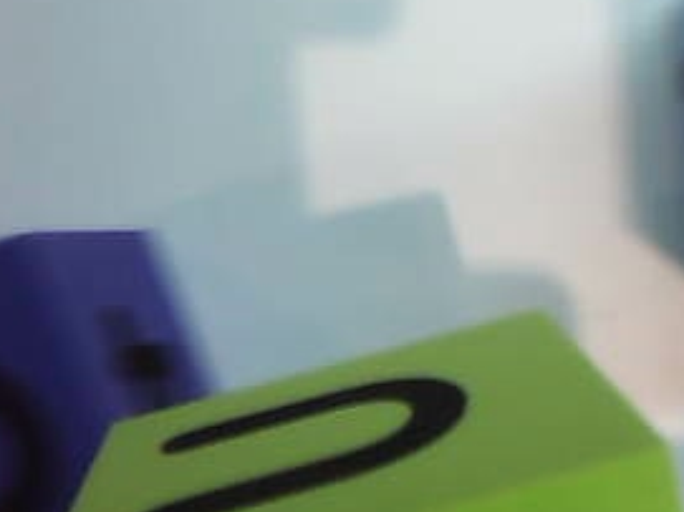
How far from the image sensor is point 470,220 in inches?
8.17

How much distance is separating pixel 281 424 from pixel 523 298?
99 millimetres

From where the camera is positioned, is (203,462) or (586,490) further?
(203,462)

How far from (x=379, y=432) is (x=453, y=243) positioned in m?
0.106

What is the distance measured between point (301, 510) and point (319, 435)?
20 millimetres

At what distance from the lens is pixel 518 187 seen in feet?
0.675

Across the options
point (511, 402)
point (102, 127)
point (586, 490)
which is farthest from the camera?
point (102, 127)

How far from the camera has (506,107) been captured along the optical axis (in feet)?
0.675

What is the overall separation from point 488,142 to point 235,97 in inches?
1.85

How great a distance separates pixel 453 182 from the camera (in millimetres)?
208

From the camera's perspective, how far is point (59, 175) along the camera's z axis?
0.221 m

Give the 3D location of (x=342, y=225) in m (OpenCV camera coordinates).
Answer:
(0.000, -0.006, 0.212)

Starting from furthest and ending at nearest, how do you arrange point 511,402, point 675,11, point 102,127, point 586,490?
1. point 102,127
2. point 675,11
3. point 511,402
4. point 586,490

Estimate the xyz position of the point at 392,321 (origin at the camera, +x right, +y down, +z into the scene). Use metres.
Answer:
(0.009, 0.012, 0.211)

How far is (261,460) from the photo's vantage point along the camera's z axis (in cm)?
10.5

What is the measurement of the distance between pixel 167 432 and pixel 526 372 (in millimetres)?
39

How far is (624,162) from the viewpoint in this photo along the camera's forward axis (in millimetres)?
202

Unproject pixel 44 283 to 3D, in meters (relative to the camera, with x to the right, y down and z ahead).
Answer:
(-0.041, 0.004, 0.168)

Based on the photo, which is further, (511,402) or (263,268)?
(263,268)

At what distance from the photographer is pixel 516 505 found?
81 mm

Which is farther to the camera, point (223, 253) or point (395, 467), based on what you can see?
point (223, 253)

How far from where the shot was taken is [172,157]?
217 mm
